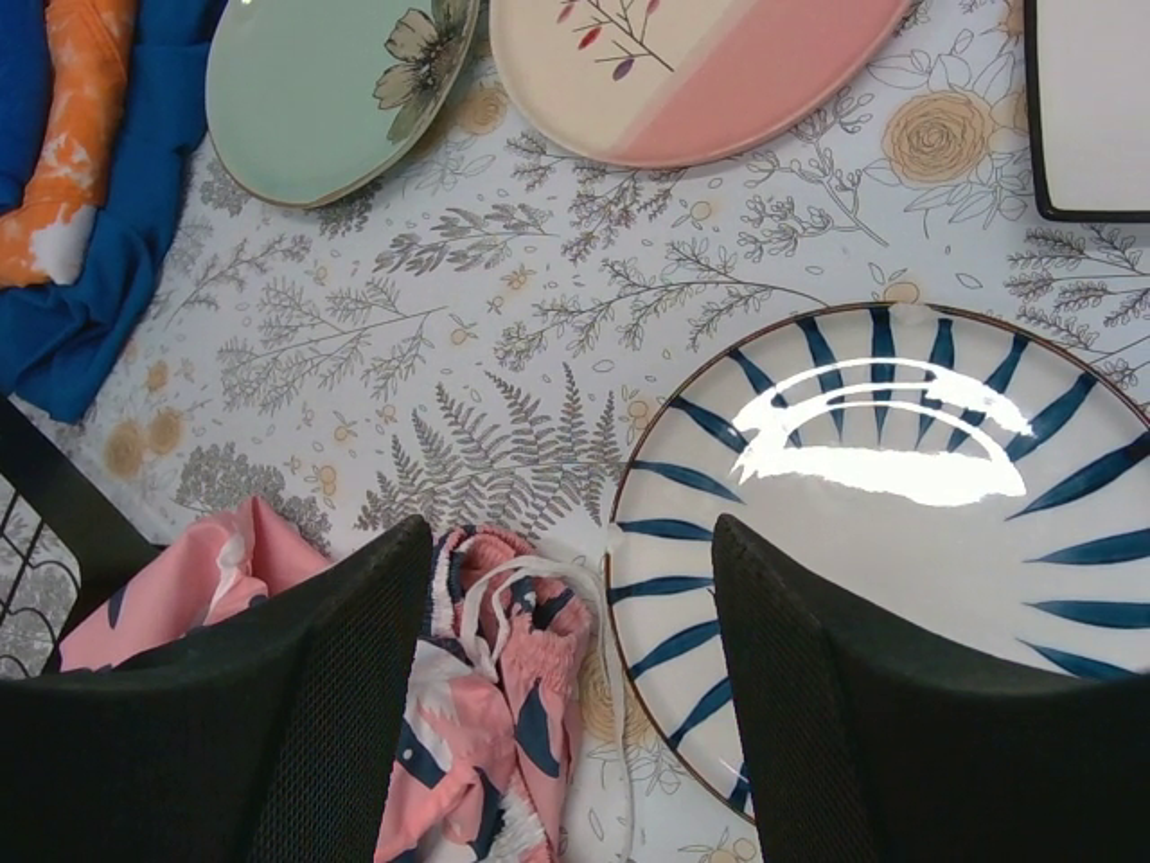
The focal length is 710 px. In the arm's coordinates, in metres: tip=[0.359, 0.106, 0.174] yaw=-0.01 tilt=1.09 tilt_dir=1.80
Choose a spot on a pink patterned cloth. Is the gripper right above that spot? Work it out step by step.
Pink patterned cloth: at (480, 774)
Going straight down, the gripper lands at: (732, 542)
Gap right in the image: about -0.094 m
Gap up in the image: about -0.092 m
Image right, in the arm's axes = (cos(yaw), sin(yaw)) = (cos(-0.01), sin(-0.01)) = (1.000, -0.010)
Image up, in the arm's axes = (-sin(yaw), cos(yaw)) = (0.010, 1.000)
Move = gap right * image right + gap up * image up = -0.094 * (1.000, -0.010) + (-0.092) * (0.010, 1.000) = (-0.095, -0.091) m
New position = tip + move = (0.359, 0.106) + (-0.095, -0.091) = (0.264, 0.015) m
Distance to move = sqrt((-0.095)^2 + (-0.091)^2) = 0.132 m
Lined up (within 0.02 m)? 0.132 >= 0.02, so no
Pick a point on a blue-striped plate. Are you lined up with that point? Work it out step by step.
Blue-striped plate: at (931, 457)
Going straight down, the gripper lands at: (732, 542)
Gap right in the image: about 0.076 m
Gap up in the image: about 0.030 m
Image right, in the arm's axes = (cos(yaw), sin(yaw)) = (cos(-0.01), sin(-0.01)) = (1.000, -0.010)
Image up, in the arm's axes = (-sin(yaw), cos(yaw)) = (0.010, 1.000)
Move = gap right * image right + gap up * image up = 0.076 * (1.000, -0.010) + 0.030 * (0.010, 1.000) = (0.076, 0.029) m
New position = tip + move = (0.359, 0.106) + (0.076, 0.029) = (0.435, 0.135) m
Distance to move = sqrt(0.076^2 + 0.029^2) = 0.081 m
Lined up (within 0.02 m)? 0.081 >= 0.02, so no
